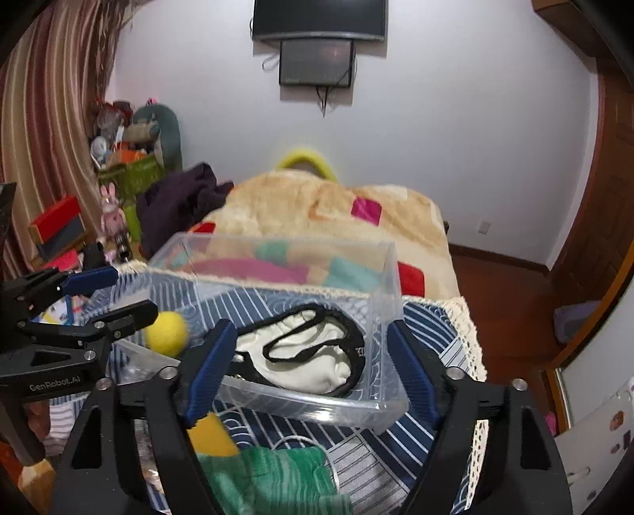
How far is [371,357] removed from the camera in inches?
8.06

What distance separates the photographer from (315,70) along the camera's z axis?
1004mm

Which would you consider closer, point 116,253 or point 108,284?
point 108,284

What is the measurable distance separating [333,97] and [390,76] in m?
0.353

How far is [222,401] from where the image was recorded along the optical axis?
0.184 m

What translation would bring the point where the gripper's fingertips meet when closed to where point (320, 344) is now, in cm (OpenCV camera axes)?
(0.8, 2.9, 6.1)

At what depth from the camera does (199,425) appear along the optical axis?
14.0cm

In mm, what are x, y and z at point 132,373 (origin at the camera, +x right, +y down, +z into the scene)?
(-194, 120, 195)

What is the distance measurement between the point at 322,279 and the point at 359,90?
1.295 meters

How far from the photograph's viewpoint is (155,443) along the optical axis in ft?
0.140

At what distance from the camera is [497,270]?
56.22 inches

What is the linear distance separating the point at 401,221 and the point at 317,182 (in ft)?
0.947

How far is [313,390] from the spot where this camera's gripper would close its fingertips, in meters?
0.078

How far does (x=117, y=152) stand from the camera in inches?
41.16

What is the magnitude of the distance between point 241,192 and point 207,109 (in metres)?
1.047

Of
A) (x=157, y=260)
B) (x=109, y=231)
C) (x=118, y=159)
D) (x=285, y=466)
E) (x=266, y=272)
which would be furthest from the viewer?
(x=118, y=159)

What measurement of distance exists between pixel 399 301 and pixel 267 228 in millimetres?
511

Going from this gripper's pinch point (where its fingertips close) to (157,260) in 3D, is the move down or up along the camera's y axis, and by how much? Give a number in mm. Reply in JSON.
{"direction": "up", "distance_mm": 40}

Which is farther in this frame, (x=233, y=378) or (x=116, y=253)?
(x=116, y=253)

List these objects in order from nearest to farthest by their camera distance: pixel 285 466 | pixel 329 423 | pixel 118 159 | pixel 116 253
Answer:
pixel 285 466 < pixel 329 423 < pixel 116 253 < pixel 118 159

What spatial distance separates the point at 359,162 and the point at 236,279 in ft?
4.205

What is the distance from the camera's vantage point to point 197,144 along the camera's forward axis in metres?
1.433

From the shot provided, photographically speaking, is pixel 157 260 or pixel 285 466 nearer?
pixel 285 466

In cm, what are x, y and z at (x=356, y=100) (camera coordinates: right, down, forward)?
(26.1, -90.9, 113.3)

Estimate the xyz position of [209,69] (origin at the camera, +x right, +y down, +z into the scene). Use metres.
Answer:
(-0.641, -1.235, 1.102)

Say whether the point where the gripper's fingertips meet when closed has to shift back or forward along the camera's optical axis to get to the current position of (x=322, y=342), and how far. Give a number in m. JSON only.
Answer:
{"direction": "forward", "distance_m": 0.066}

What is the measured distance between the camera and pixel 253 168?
1.496m
